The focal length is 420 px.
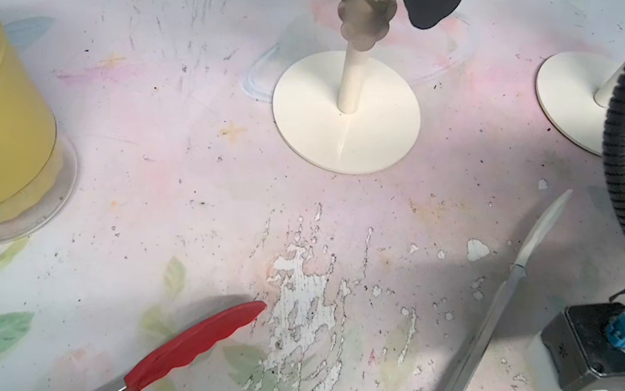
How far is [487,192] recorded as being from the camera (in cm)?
36.7

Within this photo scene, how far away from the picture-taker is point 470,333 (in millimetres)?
304

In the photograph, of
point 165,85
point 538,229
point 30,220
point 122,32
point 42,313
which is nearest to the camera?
point 42,313

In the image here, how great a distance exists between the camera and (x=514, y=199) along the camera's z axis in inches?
14.37

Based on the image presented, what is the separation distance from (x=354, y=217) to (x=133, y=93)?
0.735 feet

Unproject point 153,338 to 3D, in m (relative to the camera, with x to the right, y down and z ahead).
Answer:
(-0.108, 0.092, 0.287)

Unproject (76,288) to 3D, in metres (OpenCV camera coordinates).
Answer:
(-0.165, 0.062, 0.300)

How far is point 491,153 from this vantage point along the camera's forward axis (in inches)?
15.27

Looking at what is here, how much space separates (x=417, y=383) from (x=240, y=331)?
0.128 m

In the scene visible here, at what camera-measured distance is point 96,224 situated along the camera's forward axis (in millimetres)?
325

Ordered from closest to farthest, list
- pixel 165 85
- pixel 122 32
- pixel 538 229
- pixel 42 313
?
pixel 42 313
pixel 538 229
pixel 165 85
pixel 122 32

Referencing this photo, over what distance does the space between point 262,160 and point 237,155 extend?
0.88 inches

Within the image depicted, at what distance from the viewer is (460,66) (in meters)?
0.441

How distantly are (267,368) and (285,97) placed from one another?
22.3cm

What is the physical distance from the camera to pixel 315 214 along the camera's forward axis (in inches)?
13.47

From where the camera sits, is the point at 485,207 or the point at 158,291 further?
the point at 485,207

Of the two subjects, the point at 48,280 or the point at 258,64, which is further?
the point at 258,64

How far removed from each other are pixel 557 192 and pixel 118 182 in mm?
378

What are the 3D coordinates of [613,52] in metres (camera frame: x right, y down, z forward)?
(0.345, -0.151, 0.475)

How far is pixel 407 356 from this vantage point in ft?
0.960

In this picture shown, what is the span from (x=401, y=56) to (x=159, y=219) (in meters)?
0.282

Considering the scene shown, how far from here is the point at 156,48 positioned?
0.419 meters

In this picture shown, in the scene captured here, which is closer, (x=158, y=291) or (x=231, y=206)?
(x=158, y=291)
